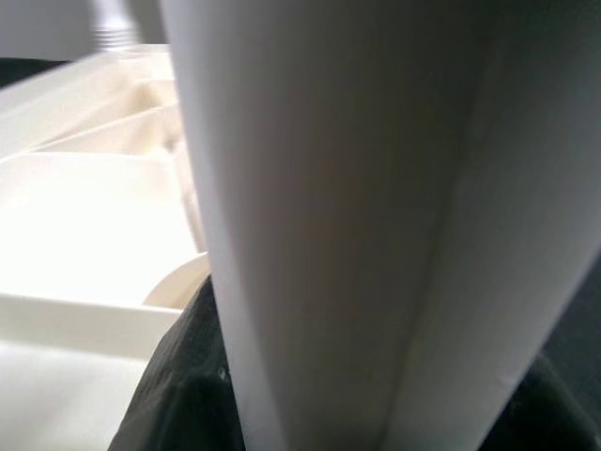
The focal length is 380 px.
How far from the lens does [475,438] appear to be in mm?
65

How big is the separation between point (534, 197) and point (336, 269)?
28 mm

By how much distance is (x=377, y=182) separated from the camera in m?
0.047

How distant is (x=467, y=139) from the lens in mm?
45

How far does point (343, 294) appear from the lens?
55 millimetres

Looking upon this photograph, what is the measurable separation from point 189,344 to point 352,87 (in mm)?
46

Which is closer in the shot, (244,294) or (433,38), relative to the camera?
(433,38)

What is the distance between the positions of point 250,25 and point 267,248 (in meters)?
0.030

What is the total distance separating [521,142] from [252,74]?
0.112 ft

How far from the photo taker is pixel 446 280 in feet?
0.175

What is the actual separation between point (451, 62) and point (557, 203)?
2.5 cm

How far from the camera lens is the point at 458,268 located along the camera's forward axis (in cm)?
5.2

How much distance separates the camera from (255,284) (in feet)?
0.194

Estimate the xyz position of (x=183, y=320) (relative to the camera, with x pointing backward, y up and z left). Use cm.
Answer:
(-6.6, -1.8, 2.0)

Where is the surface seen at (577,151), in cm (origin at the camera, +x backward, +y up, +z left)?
(-4.7, 0.9, -3.5)

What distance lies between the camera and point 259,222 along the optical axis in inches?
2.17

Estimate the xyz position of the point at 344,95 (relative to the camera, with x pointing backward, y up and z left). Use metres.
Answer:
(-0.044, 0.015, -0.005)

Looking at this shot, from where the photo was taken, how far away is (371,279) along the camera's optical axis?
0.053m

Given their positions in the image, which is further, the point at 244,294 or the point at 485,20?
the point at 244,294

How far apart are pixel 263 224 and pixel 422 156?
0.078 feet
